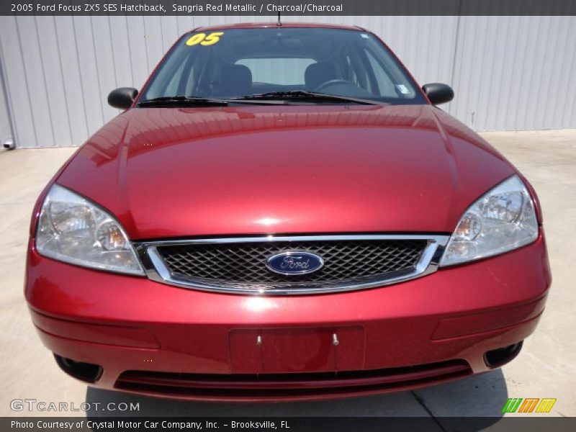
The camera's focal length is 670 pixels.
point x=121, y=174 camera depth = 2.12 m
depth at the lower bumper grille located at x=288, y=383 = 1.95 m
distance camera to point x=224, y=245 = 1.93 m
